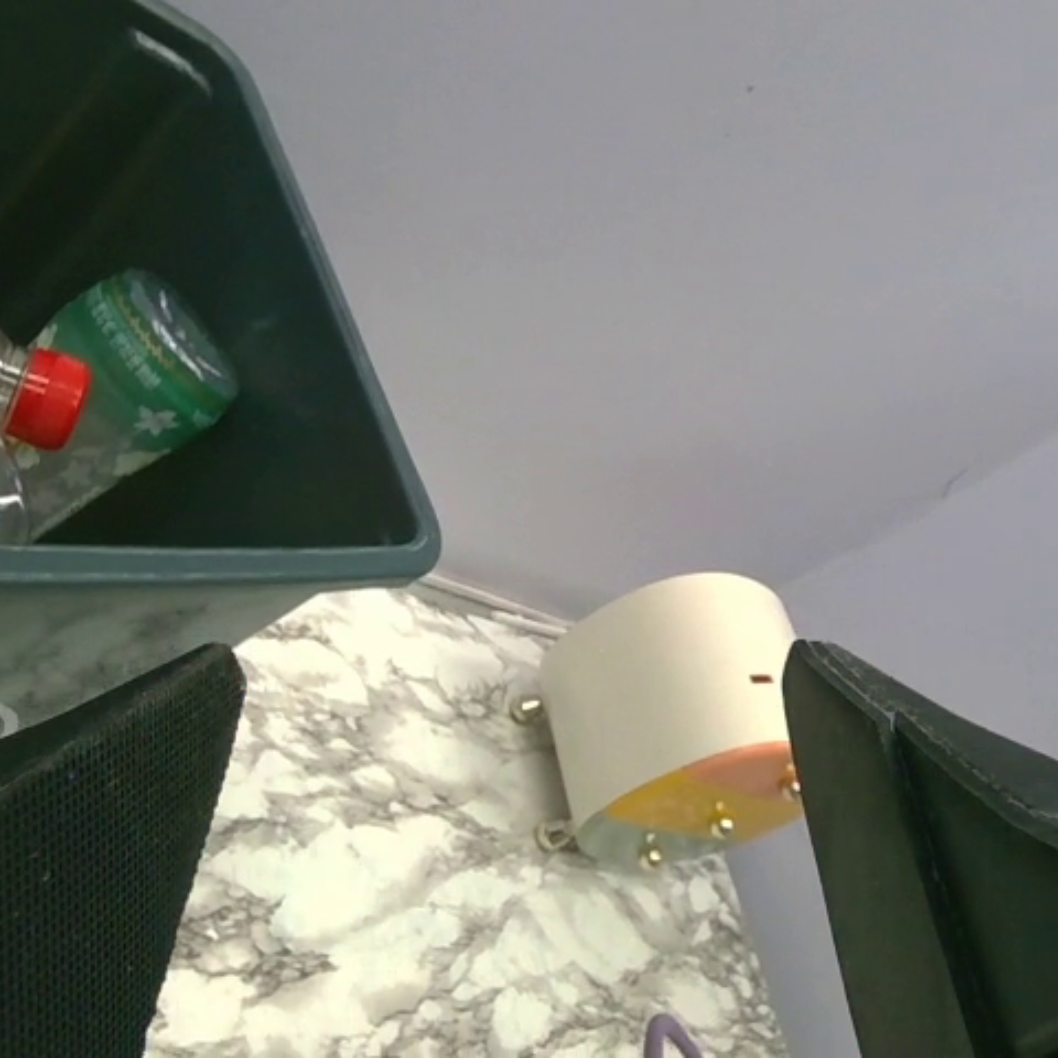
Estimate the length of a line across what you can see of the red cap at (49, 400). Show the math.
True span ≈ 3.2 cm
Endpoints: (34, 446), (65, 354)
Span in the image = √((65 - 34)² + (446 - 354)²) = 97 px
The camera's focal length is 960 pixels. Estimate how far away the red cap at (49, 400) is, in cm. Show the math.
Depth = focal length × true span / span in the image = 960 × 3.2 / 97 = 31.7 cm
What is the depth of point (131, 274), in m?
0.349
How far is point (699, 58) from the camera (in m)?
0.535
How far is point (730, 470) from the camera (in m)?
0.913
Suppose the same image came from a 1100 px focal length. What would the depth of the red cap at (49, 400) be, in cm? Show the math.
Depth = focal length × true span / span in the image = 1100 × 3.2 / 97 = 36.3 cm
